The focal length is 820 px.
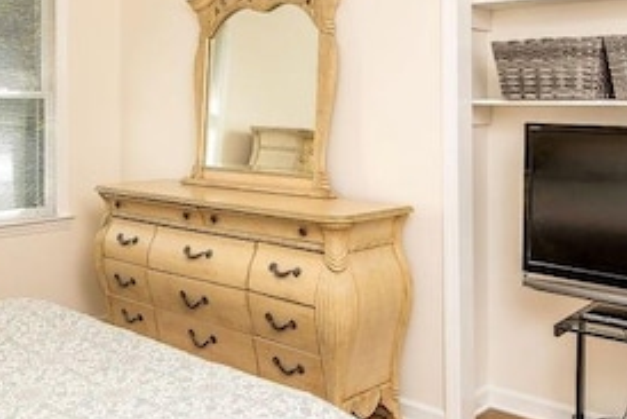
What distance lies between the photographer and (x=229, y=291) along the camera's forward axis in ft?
11.3

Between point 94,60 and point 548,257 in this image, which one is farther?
point 94,60

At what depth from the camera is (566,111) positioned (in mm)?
3257

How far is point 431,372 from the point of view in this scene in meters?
3.49

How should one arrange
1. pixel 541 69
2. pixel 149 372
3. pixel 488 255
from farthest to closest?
pixel 488 255
pixel 541 69
pixel 149 372

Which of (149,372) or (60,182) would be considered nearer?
(149,372)

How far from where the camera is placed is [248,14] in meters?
3.90

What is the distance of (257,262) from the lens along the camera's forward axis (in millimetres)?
3363

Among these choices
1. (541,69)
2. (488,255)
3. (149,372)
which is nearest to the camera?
(149,372)

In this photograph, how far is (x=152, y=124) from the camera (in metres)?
4.46

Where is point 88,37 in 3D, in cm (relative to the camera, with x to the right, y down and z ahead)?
(-126, -96, 440)

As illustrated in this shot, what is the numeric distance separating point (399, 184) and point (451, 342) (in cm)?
66

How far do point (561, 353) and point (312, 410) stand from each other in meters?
1.96

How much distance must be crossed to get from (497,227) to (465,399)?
703mm

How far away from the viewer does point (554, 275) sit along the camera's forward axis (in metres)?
3.09

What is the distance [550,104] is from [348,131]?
0.93 meters

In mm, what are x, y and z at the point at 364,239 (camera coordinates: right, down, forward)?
(197, 107, 3261)

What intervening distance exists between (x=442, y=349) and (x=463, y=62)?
45.3 inches

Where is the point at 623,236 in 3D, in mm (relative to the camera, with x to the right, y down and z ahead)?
(1053, 82, 2898)

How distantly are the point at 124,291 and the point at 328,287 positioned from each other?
127cm

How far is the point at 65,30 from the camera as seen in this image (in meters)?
4.26

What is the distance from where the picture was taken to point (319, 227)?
3.16 m

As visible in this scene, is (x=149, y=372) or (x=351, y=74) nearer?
(x=149, y=372)
